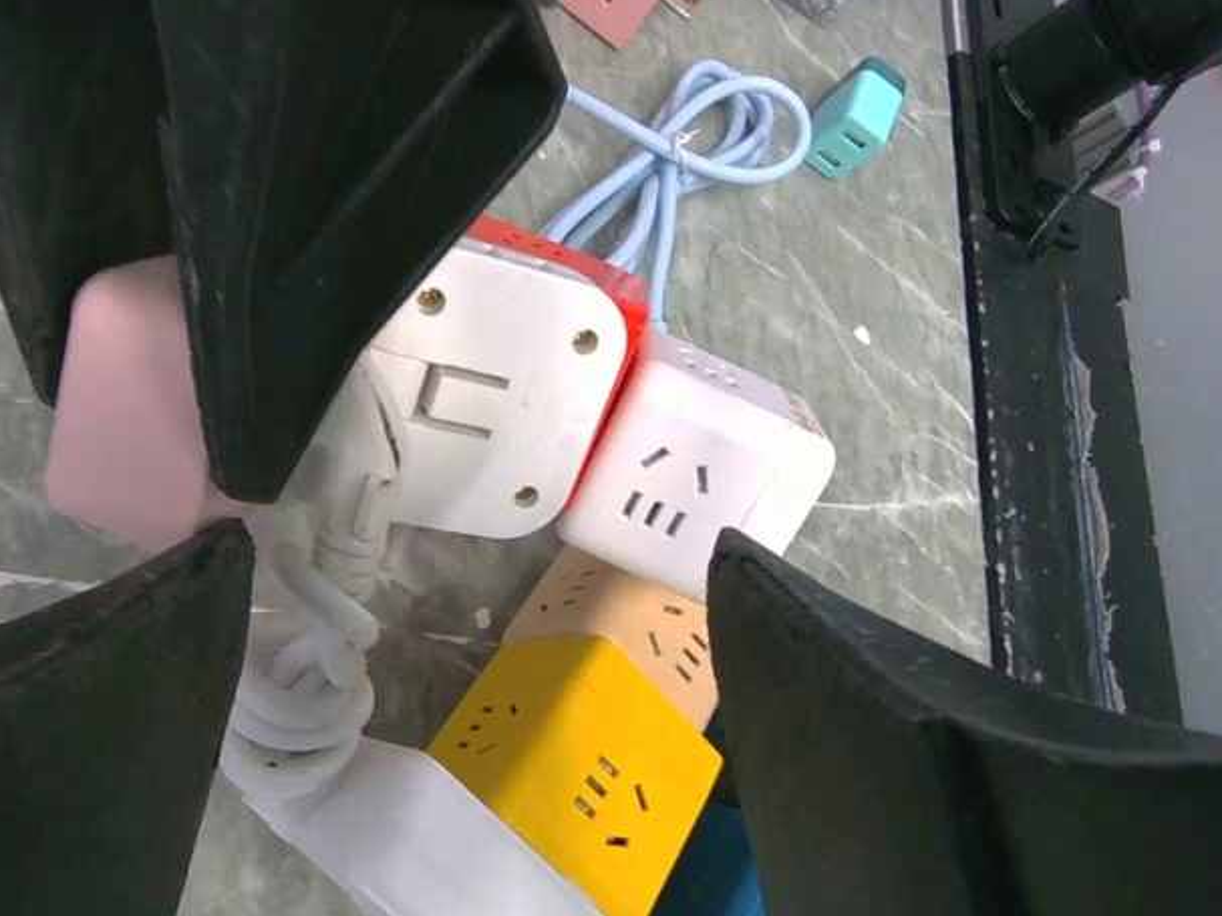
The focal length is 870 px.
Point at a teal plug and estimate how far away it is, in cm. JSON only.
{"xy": [856, 113], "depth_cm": 41.2}
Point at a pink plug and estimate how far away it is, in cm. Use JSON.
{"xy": [127, 460], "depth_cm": 12.9}
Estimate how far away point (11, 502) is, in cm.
26.9
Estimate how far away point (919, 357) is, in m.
0.440
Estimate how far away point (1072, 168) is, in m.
0.515
